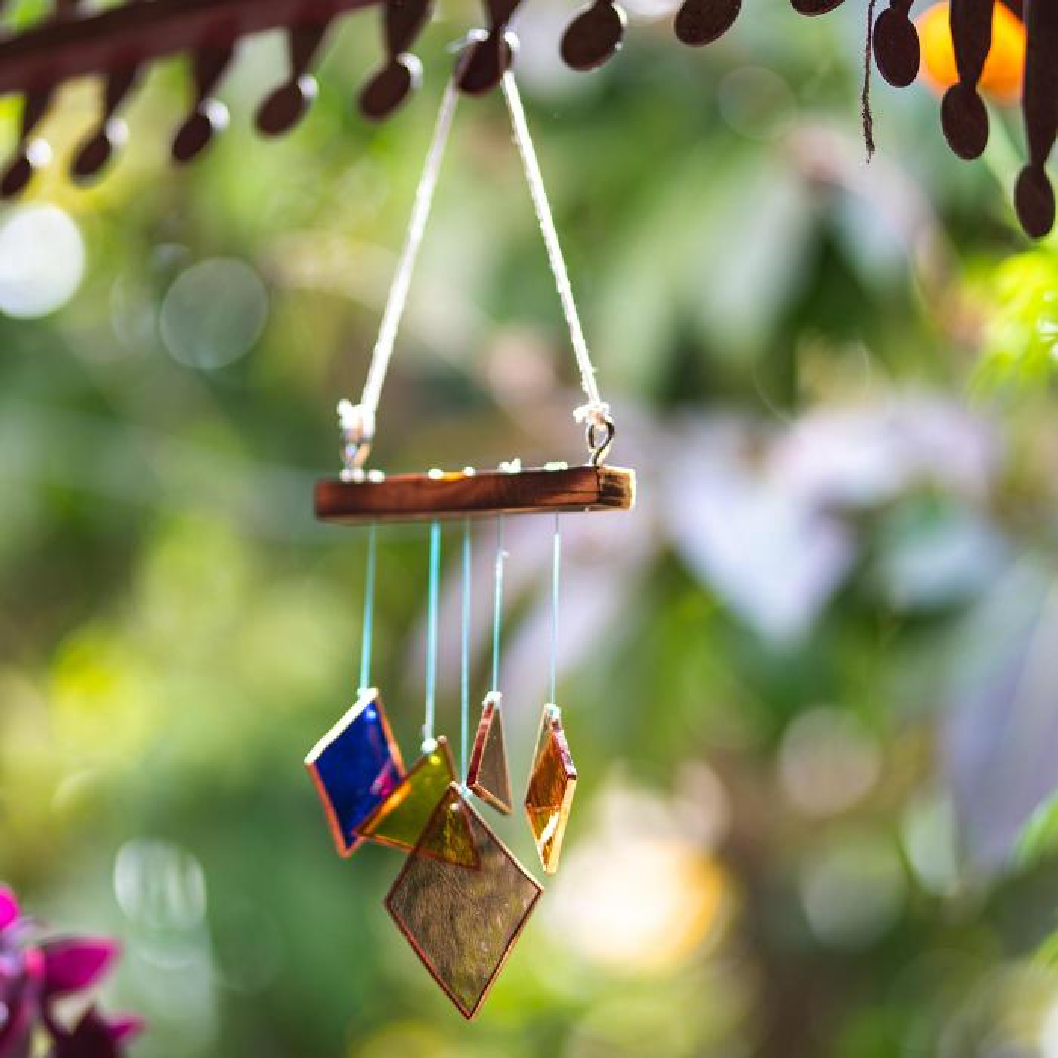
**Which is larger in absolute terms, the blue stained glass piece near 355,768 or the teal thread near 466,655?**
In actual size, the bigger of the teal thread near 466,655 and the blue stained glass piece near 355,768 is the teal thread.

**How long do you think the diamond-shaped glass pendant near 461,904 is?**
Measured end to end, the diamond-shaped glass pendant near 461,904 is approximately 8.1 centimeters.

**Can you estimate how wide the blue stained glass piece near 355,768 actually is?**
To grasp the blue stained glass piece near 355,768, the gripper must open about 3.7 centimeters.

**The diamond-shaped glass pendant near 461,904 width?**
To grasp the diamond-shaped glass pendant near 461,904, the gripper must open about 5.2 centimeters.

**For this image, determine the depth of the diamond-shaped glass pendant near 461,904.**
The range from the camera to the diamond-shaped glass pendant near 461,904 is 74.6 centimeters.

